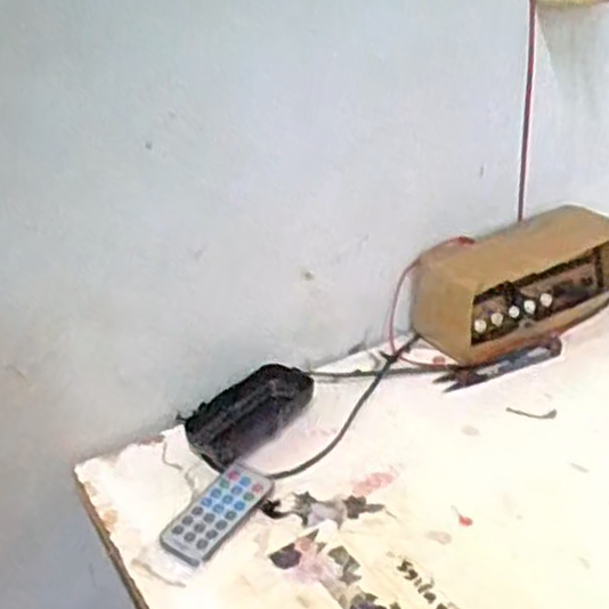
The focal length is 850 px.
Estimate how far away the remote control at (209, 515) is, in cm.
59.1
